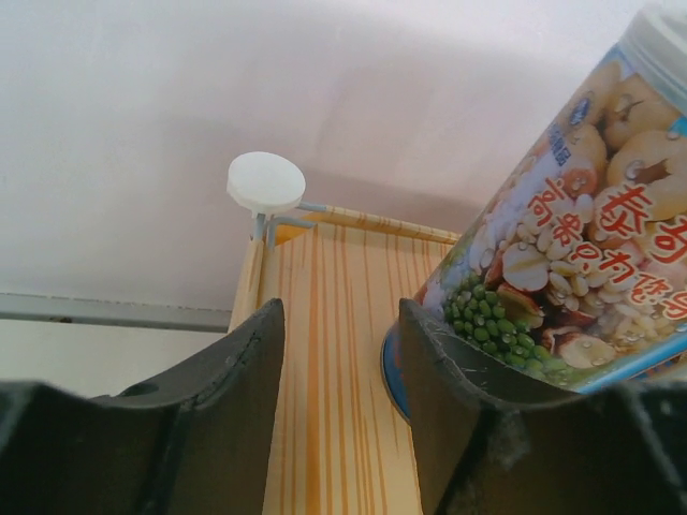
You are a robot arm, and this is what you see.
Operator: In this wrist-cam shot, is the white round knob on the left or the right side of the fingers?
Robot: left
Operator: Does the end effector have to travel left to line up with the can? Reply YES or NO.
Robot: NO
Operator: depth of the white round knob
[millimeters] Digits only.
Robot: 193
